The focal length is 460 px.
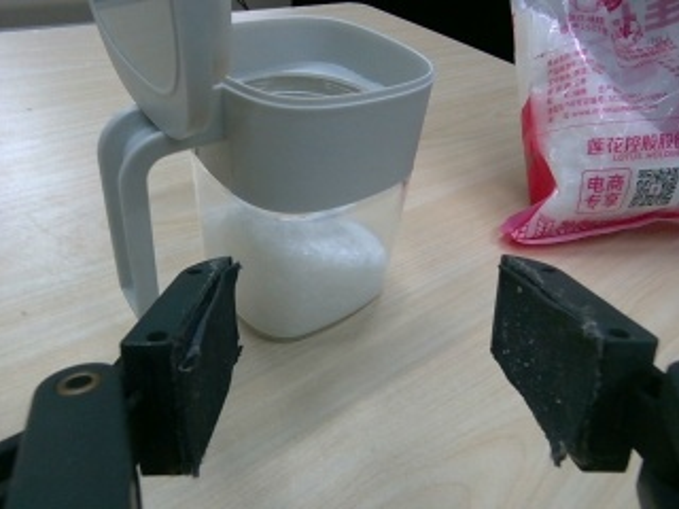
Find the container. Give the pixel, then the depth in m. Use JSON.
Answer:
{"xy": [306, 172], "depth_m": 0.140}

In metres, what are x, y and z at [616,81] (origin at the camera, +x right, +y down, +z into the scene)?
(0.154, -0.096, 0.257)

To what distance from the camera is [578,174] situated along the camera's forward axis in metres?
0.249

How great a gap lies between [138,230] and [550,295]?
118mm

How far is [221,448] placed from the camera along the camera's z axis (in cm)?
15.7

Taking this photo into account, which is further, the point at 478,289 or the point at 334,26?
the point at 478,289

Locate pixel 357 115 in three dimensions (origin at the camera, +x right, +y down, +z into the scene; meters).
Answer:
(0.005, -0.041, 0.135)

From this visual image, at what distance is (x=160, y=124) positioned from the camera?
0.417 feet

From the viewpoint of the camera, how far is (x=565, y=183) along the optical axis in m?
0.248

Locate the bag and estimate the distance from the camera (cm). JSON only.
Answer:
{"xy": [637, 111], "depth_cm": 25.6}

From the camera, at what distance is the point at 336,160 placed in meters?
0.140

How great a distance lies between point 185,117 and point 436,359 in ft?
0.460

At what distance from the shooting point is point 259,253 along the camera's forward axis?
0.168 meters

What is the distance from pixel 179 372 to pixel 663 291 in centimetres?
26.7

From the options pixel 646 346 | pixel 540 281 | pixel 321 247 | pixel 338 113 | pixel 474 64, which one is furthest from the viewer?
pixel 474 64

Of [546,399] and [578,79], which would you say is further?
[578,79]

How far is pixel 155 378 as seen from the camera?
0.069m

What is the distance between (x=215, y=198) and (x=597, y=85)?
8.66 inches

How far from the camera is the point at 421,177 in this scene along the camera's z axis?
0.312 meters
